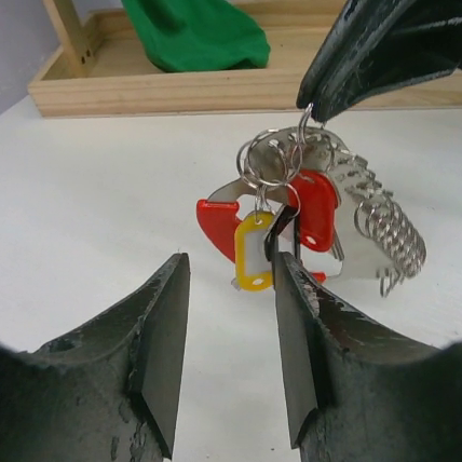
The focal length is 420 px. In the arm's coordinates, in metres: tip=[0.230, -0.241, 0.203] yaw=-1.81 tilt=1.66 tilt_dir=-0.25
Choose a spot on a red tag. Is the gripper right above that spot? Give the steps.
Red tag: pixel (317, 207)
Going straight down, the gripper lands at: (277, 430)
Offset right in the image ≈ 0.035 m
Offset up in the image ≈ 0.030 m
Image right, in the arm's axes = (cos(yaw), sin(yaw)) = (cos(-1.81), sin(-1.81)) = (-0.237, -0.972)
Image up, in the arm's axes = (-sin(yaw), cos(yaw)) = (0.972, -0.237)
Move = offset right × image right + offset up × image up = 0.035 × (-0.237, -0.972) + 0.030 × (0.972, -0.237) = (0.021, -0.041) m
Goal = tip + move = (0.230, -0.241) + (0.021, -0.041) = (0.251, -0.282) m
Length of the move = √(0.021² + (-0.041)²) = 0.046 m
Lined up (within 0.02 m)? 0.046 ≥ 0.02, so no
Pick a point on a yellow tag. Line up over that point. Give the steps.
Yellow tag: pixel (255, 253)
Going straight down, the gripper lands at: (277, 430)
Offset right in the image ≈ 0.006 m (measured parallel to the ground, though from here the point appears left of the landing spot)
Offset up in the image ≈ 0.020 m
Image right, in the arm's axes = (cos(yaw), sin(yaw)) = (cos(-1.81), sin(-1.81)) = (-0.237, -0.972)
Image up, in the arm's axes = (-sin(yaw), cos(yaw)) = (0.972, -0.237)
Move = offset right × image right + offset up × image up = 0.006 × (-0.237, -0.972) + 0.020 × (0.972, -0.237) = (0.018, -0.011) m
Goal = tip + move = (0.230, -0.241) + (0.018, -0.011) = (0.248, -0.252) m
Length of the move = √(0.018² + (-0.011)²) = 0.021 m
Lined up to begin with (within 0.02 m)? 0.021 ≥ 0.02, so no
